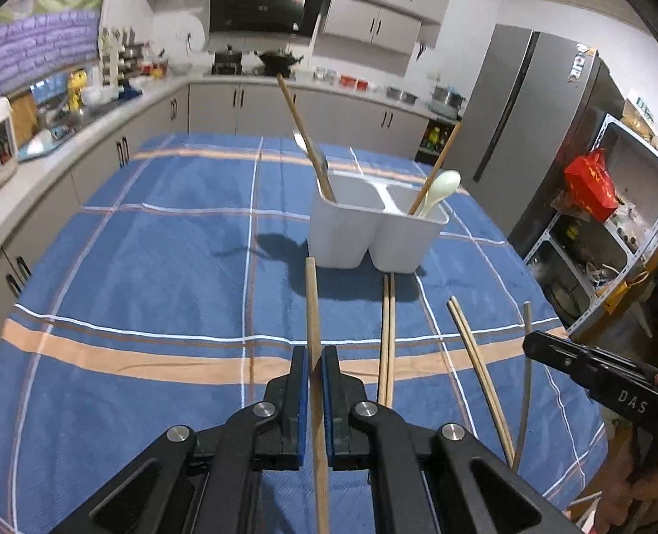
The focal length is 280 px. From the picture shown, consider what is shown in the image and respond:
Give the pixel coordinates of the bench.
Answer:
(558,324)

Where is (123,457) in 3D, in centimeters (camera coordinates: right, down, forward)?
(-15.7, 14.4, 13.1)

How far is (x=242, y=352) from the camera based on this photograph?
0.754 feet

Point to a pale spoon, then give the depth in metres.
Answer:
(442, 184), 0.323 metres

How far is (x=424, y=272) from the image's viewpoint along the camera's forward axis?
37.2 cm

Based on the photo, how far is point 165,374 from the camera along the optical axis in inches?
7.64

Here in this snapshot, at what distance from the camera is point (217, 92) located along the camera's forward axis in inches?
64.63

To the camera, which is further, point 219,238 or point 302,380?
point 219,238

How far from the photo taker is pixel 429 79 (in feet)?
7.355

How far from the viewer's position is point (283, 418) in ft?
0.241

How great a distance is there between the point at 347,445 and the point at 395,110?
2.413 metres

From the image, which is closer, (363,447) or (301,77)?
(363,447)

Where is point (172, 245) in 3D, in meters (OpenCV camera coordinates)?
(-0.187, -0.028, 0.297)

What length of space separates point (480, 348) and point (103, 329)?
416mm

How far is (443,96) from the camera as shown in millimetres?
2034

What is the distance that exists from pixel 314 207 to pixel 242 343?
6.19 inches

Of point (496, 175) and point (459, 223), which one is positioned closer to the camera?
point (459, 223)

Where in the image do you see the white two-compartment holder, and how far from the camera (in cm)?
(376, 233), 30.5 cm

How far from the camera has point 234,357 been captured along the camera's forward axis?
22.4 centimetres

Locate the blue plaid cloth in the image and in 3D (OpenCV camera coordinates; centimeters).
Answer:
[136,261], at (-22.0, -1.0, 26.5)

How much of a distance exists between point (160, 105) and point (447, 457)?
170.7 cm
